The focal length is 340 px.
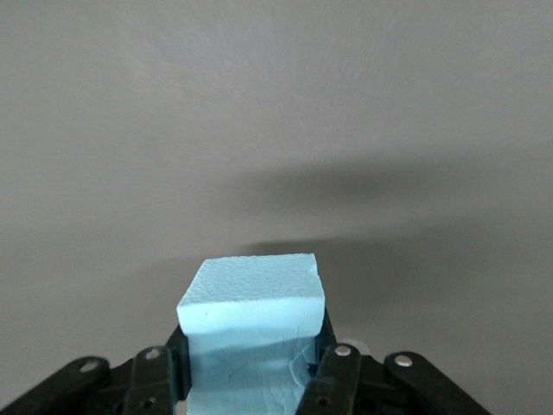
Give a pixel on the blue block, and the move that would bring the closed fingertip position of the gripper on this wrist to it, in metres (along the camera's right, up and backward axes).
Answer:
(251,316), offset (0.000, 0.021, 0.032)

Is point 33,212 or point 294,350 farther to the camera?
point 33,212

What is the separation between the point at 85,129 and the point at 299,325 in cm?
18.5

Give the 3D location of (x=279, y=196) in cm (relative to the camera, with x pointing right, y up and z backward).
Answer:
(0.0, 1.0, -22.3)

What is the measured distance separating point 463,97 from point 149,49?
0.645ft

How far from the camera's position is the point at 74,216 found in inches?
8.99

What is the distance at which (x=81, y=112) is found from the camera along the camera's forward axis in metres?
0.212

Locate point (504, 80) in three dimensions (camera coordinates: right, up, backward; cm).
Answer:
(13.9, 8.0, -20.5)

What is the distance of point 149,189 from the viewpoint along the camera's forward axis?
0.733ft

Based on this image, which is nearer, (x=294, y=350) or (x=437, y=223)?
(x=294, y=350)

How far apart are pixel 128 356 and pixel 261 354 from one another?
169mm

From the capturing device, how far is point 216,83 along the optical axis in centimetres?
20.7

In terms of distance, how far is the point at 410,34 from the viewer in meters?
0.199

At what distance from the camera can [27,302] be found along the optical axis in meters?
0.244

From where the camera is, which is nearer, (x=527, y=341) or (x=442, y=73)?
(x=442, y=73)

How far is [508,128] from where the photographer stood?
0.211m

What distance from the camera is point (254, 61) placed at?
204mm

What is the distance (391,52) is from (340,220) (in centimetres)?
10.9
